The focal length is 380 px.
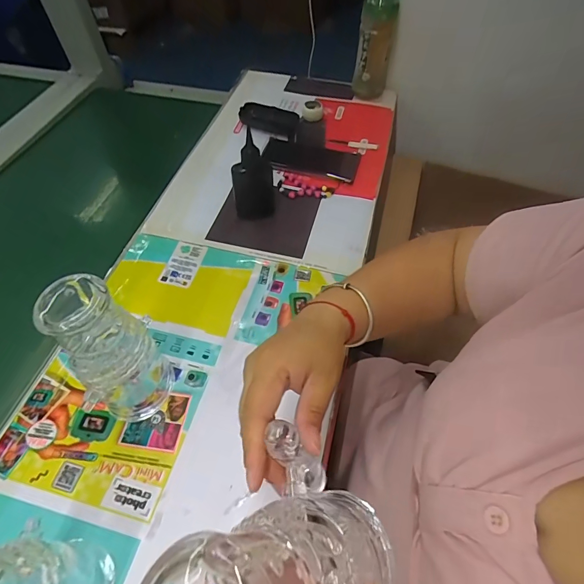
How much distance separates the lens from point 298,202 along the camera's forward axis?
0.59m

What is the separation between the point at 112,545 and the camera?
340 millimetres

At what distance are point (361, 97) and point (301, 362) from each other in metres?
0.71

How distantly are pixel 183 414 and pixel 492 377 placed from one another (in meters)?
0.30

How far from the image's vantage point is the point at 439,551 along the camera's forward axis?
0.825 ft

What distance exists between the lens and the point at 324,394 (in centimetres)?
25.7

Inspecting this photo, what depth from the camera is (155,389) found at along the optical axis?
0.42m

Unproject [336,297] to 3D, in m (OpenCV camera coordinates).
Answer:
(0.041, 0.005, 0.343)

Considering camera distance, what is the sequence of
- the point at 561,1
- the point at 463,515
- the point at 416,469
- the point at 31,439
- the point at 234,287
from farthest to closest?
the point at 561,1
the point at 234,287
the point at 31,439
the point at 416,469
the point at 463,515

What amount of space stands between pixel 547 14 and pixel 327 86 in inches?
15.34

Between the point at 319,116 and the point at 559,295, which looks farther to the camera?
the point at 319,116

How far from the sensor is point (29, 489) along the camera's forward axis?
0.36 metres

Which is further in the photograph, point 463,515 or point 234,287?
point 234,287

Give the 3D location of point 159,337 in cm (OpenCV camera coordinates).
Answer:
(-16.1, 5.6, 45.8)

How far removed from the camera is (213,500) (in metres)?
0.36

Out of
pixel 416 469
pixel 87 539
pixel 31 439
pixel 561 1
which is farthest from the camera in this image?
pixel 561 1

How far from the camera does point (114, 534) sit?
34.4 cm

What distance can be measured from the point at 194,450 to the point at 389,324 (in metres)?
0.23

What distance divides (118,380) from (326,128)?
588 millimetres

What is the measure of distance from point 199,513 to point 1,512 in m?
0.19

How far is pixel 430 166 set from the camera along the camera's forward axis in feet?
2.75

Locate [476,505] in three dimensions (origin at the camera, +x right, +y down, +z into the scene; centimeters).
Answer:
(11.8, 13.6, 24.1)

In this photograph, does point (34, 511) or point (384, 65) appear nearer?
point (34, 511)
